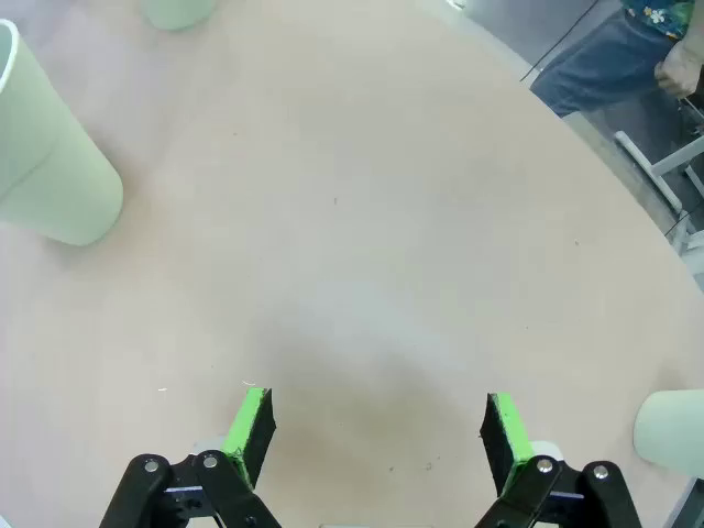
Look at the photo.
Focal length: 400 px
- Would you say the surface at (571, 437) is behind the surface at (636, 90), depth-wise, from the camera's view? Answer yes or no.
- no
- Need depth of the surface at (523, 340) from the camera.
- Around 27.2 cm.
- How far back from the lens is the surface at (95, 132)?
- Estimated at 25.6 cm.
